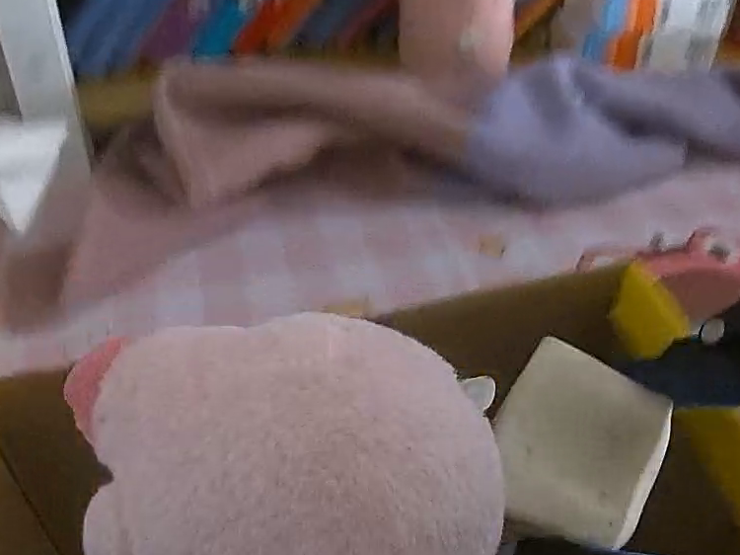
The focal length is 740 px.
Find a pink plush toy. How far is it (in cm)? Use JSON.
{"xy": [296, 509], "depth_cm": 9.6}
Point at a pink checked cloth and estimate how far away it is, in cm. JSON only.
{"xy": [346, 252], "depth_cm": 43.5}
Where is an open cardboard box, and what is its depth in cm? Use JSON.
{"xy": [21, 438], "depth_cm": 23.6}
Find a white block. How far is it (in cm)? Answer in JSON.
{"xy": [576, 454], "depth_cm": 17.4}
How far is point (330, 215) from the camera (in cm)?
46.0
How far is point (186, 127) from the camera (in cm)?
41.9
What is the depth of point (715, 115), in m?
0.473
